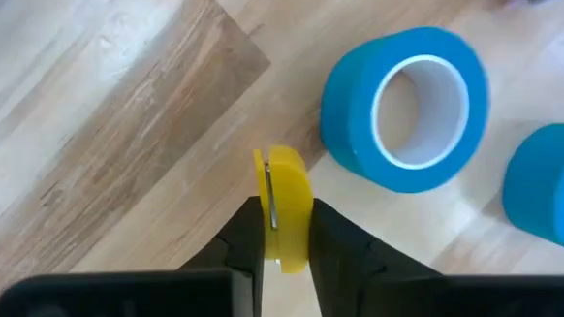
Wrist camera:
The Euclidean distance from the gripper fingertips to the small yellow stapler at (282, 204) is 1.5 centimetres.
